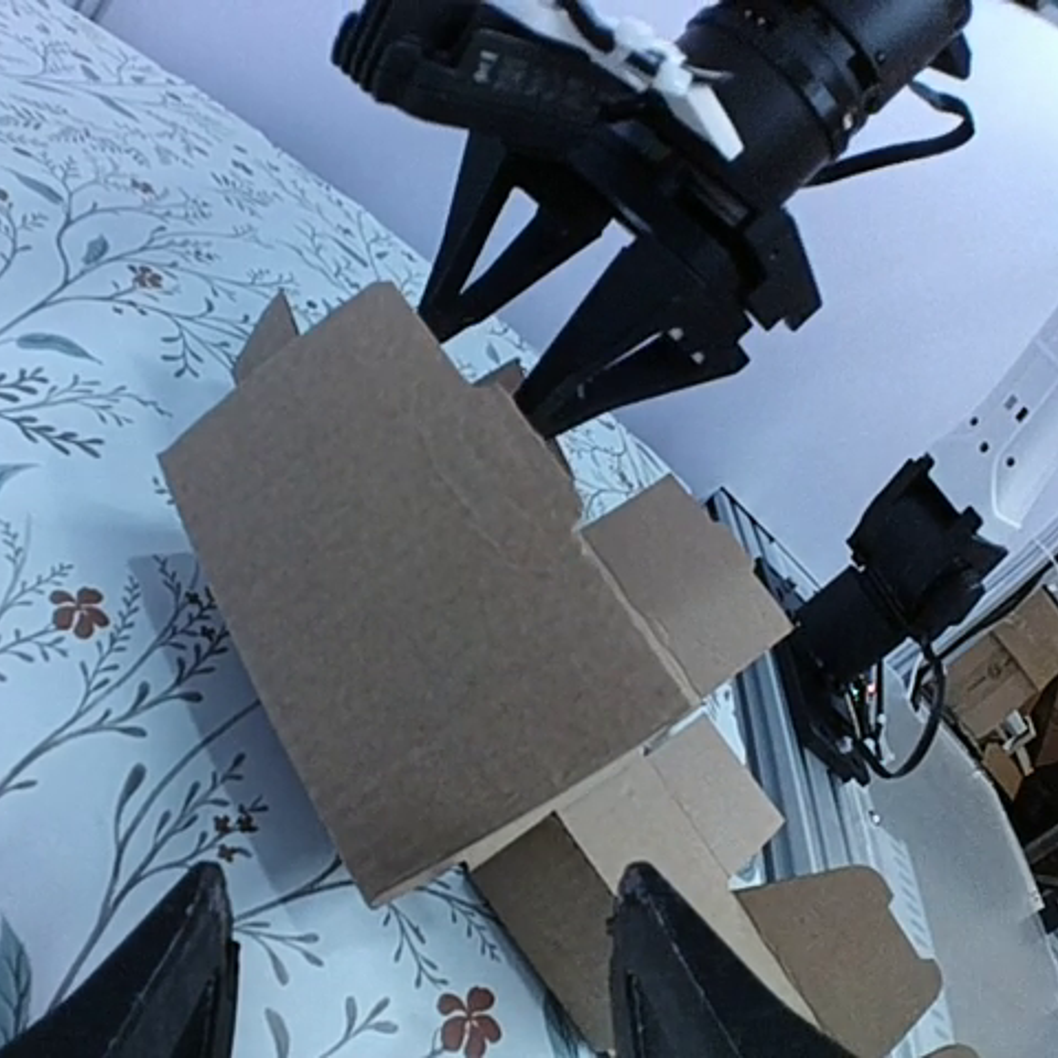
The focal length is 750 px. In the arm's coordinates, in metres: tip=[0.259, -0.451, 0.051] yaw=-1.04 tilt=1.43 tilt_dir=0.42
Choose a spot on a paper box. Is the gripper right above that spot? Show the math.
Paper box: pixel (463, 655)
Where the gripper would land: (258, 991)
Gap right in the picture ≈ -0.003 m
Gap up in the picture ≈ 0.037 m
Picture right, in the arm's axes = (cos(yaw), sin(yaw)) = (cos(-1.04), sin(-1.04)) = (0.506, -0.862)
Picture up, in the arm's axes = (-sin(yaw), cos(yaw)) = (0.862, 0.506)
Move = gap right · picture right + gap up · picture up = -0.003 · (0.506, -0.862) + 0.037 · (0.862, 0.506) = (0.030, 0.021) m
Goal = tip + move = (0.259, -0.451) + (0.030, 0.021) = (0.289, -0.430) m
Length of the move = √(0.030² + 0.021²) = 0.037 m
Lined up (within 0.02 m)? 0.037 ≥ 0.02, so no
